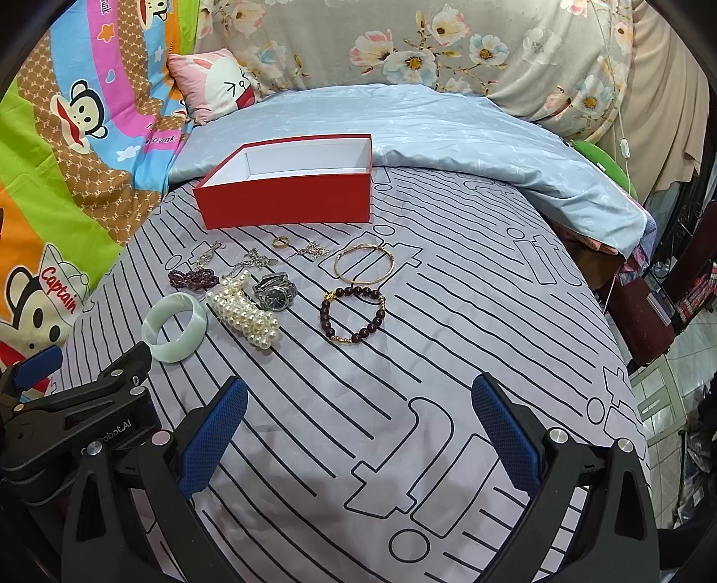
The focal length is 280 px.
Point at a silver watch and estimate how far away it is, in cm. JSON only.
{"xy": [274, 292], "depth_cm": 24.1}
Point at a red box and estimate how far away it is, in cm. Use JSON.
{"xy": [307, 179], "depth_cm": 28.6}
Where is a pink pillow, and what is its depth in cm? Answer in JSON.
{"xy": [215, 85], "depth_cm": 67.7}
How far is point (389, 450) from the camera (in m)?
0.165
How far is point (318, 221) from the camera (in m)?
0.331
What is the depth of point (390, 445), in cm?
16.8
